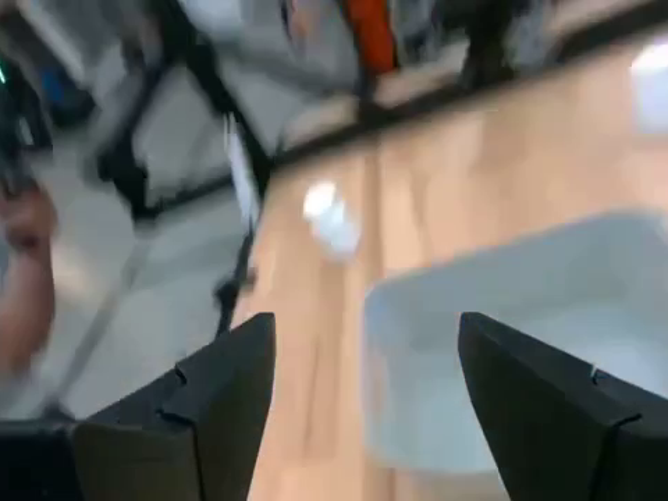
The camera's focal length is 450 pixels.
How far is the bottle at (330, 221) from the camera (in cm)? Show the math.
True size ~ 4.4 cm
Opposite edges: (312, 232), (347, 212)
Size in the image = sqrt((347 - 312)**2 + (232 - 212)**2) = 40 px
Distance from the camera = focal length * true size / size in the image = 450 * 4.4 / 40 = 49.5 cm
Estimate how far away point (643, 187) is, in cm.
37.0
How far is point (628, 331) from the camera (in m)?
0.30
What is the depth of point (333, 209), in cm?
48.0
